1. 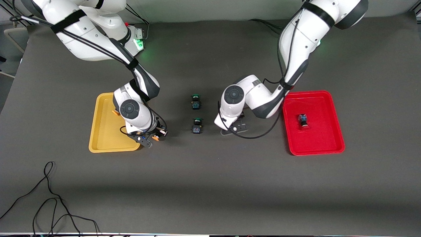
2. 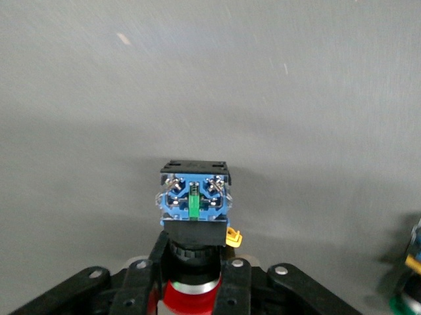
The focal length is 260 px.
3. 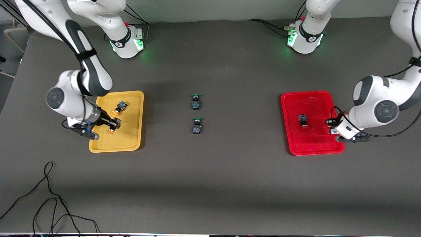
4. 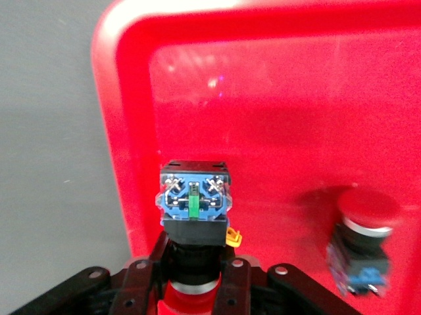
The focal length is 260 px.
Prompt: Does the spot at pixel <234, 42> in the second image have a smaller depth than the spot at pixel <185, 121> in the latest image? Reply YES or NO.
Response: YES

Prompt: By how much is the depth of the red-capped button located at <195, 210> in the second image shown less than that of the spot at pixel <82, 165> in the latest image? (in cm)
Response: 7.9

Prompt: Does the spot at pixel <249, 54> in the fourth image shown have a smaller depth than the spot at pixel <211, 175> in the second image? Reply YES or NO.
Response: NO

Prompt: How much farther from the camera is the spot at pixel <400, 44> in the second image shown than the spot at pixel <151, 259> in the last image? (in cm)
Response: 3.2

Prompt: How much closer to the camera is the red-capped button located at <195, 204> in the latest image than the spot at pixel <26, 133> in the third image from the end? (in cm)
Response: 5.2

